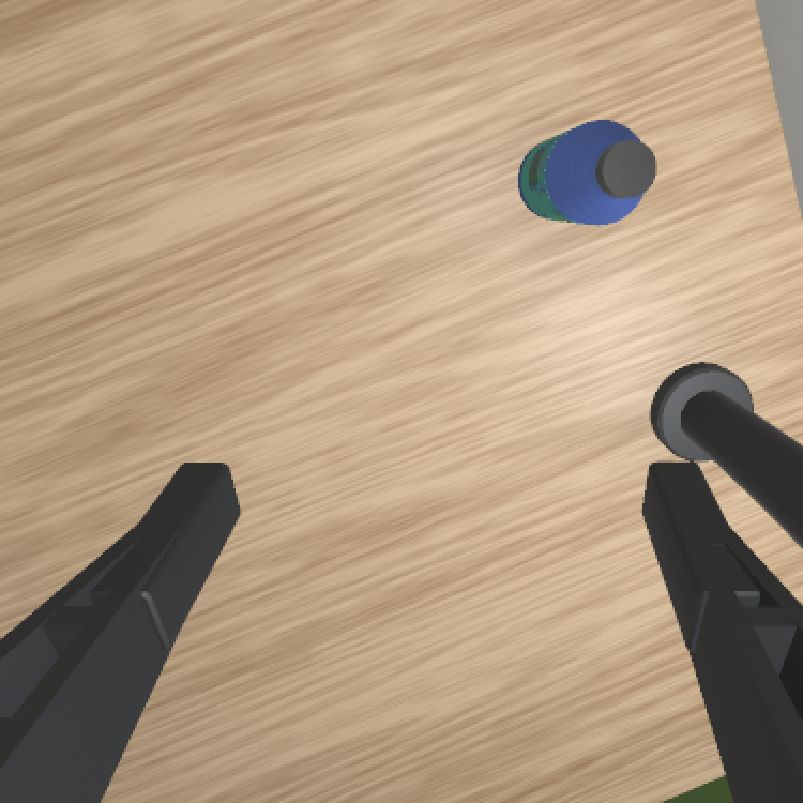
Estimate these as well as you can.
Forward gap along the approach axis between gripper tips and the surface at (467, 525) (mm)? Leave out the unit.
313
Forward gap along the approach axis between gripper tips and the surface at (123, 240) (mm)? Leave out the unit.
341
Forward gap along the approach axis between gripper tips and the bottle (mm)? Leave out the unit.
253
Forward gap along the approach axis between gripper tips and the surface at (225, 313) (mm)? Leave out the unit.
336
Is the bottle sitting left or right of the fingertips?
right
